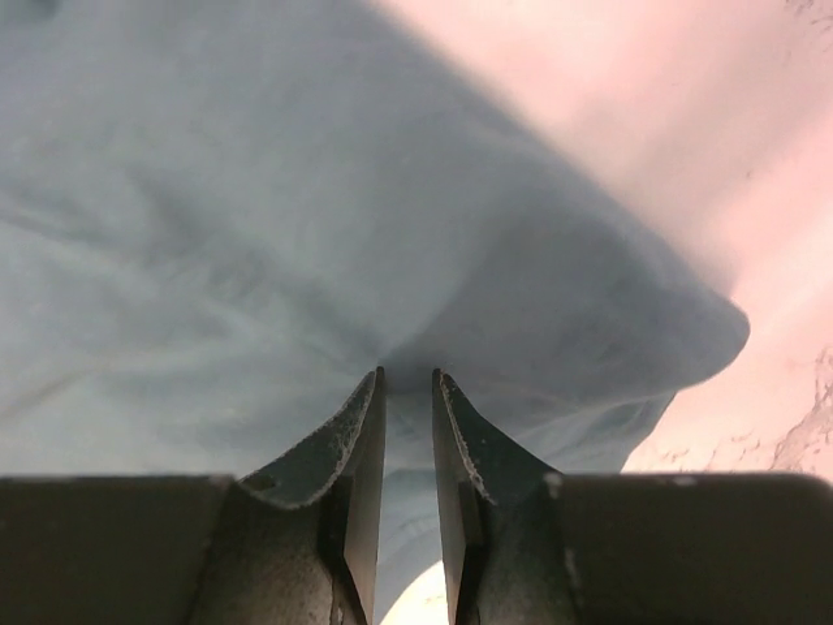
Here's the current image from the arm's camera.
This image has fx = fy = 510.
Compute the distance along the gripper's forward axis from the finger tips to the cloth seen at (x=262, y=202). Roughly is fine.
0.03 meters.
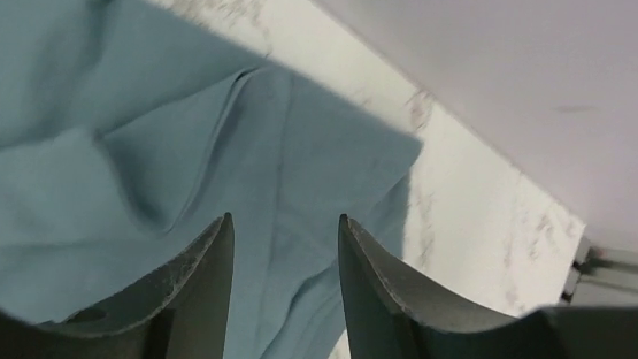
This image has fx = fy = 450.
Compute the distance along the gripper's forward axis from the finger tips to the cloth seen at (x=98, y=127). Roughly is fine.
0.08 meters.
